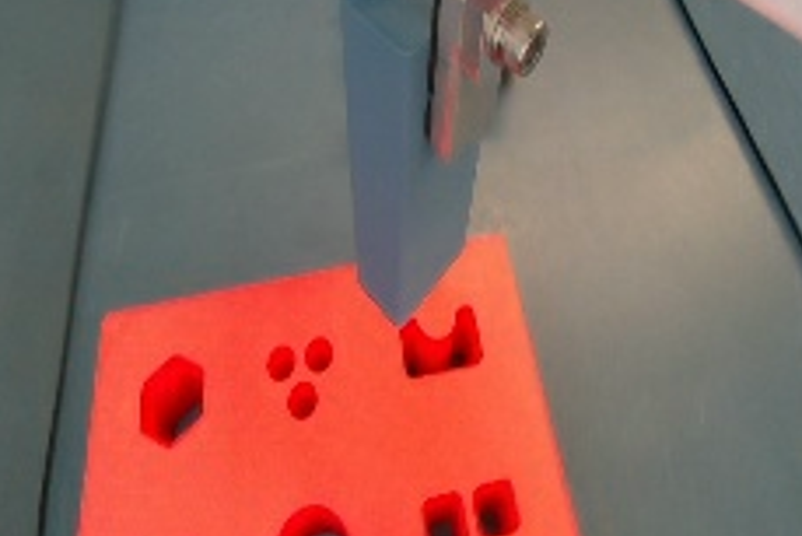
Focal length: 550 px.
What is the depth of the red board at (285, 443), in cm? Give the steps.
Actual size ≈ 23.2 cm
Opposite edges: (89, 443), (555, 443)
Size in the image = 555 - 89 = 466 px
Depth = focal length · actual size / size in the image = 550 · 23.2 / 466 = 27.4 cm
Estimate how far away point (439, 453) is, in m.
0.268
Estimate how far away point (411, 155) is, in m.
0.150
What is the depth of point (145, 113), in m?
0.435
